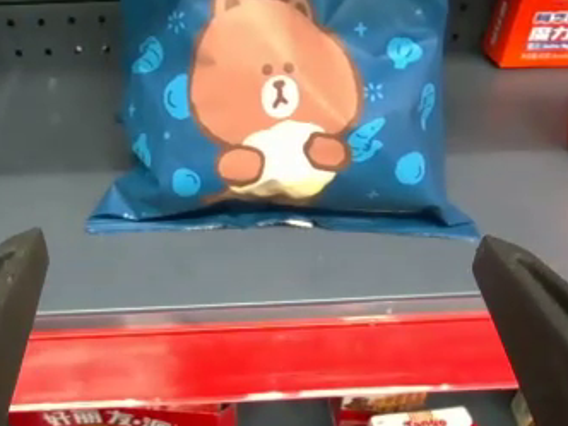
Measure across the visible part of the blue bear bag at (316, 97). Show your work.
True size ≈ 15.5 cm
Edges: (125, 97), (442, 97)
Apparent size = 442 - 125 = 317 px
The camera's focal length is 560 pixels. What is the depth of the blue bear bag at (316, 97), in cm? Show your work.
Distance = focal length × true size / apparent size = 560 × 15.5 / 317 = 27.4 cm
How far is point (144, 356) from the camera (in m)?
0.260
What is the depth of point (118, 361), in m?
0.261
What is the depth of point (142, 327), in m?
0.261
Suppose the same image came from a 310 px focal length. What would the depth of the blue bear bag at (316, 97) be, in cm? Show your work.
Distance = focal length × true size / apparent size = 310 × 15.5 / 317 = 15.2 cm
